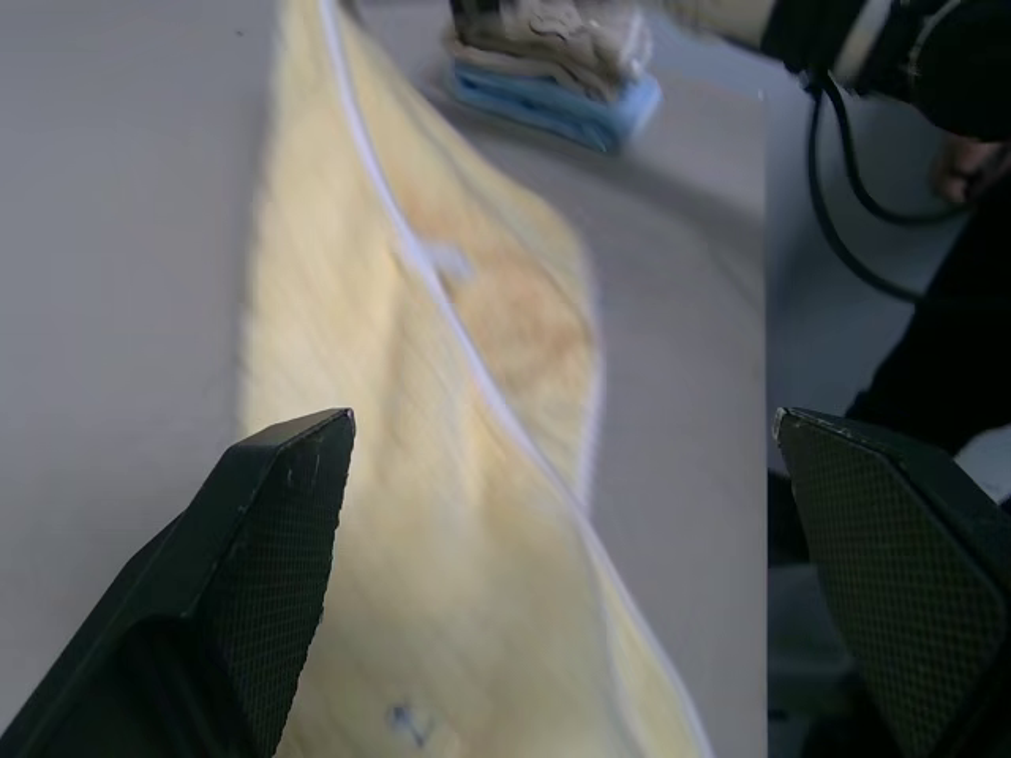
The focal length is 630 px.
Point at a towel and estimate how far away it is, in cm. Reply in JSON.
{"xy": [531, 101], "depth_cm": 49.7}
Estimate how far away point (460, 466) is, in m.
0.229
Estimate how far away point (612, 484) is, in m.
0.253
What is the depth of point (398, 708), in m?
0.173
